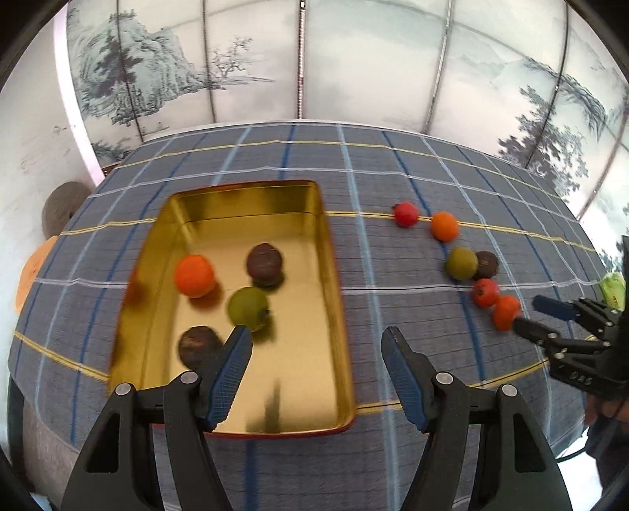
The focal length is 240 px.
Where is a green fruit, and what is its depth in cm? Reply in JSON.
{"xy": [249, 309], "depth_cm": 17.7}
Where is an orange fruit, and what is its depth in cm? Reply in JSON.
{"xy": [195, 275], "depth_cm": 19.4}
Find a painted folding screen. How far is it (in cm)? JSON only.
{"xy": [315, 59], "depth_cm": 60.4}
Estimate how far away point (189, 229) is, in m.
0.268
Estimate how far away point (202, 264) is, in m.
0.201
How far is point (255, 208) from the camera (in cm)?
27.5
